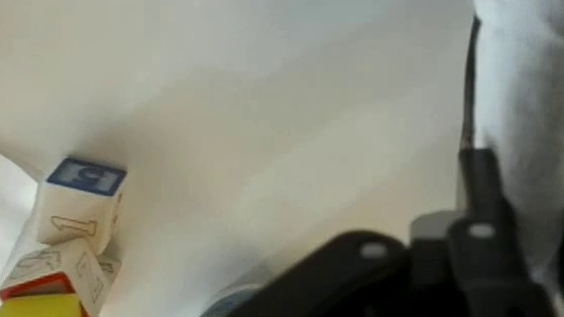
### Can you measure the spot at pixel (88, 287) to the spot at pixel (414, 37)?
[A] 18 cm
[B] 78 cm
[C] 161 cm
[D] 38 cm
[A]

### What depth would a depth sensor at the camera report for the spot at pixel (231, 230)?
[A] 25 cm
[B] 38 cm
[B]

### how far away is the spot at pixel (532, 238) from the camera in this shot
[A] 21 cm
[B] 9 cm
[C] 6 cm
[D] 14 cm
[D]

